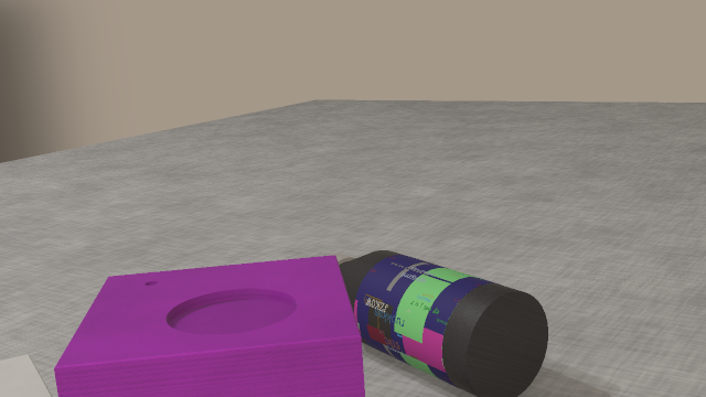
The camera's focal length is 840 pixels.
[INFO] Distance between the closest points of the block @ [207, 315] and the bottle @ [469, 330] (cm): 3 cm
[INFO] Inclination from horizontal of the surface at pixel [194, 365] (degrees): 90°
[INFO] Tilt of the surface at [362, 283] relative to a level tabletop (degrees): 52°
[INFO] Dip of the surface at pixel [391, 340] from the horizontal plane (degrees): 78°
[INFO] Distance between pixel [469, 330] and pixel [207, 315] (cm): 11 cm
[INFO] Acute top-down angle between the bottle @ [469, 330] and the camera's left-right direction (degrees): 55°
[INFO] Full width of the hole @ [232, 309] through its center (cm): 4 cm
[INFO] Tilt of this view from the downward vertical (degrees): 77°
